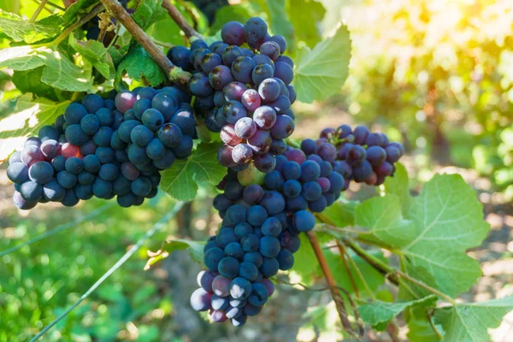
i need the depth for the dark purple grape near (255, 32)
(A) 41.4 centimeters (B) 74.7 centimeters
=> A
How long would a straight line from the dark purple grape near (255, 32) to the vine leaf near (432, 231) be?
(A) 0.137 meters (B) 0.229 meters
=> B
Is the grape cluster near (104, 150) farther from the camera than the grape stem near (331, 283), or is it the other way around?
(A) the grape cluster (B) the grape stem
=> B
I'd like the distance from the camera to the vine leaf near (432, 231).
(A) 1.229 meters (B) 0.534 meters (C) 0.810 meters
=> B
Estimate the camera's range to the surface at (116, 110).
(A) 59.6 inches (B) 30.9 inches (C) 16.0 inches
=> C
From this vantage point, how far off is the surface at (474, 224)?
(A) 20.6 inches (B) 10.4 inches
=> A
